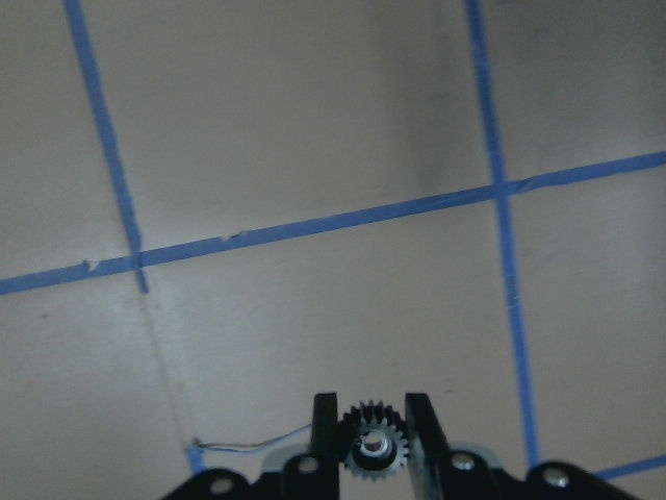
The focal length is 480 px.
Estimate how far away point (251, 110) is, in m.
0.309
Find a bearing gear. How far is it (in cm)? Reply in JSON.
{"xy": [378, 453], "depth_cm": 15.2}
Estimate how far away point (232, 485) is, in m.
0.105
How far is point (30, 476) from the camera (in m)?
0.340
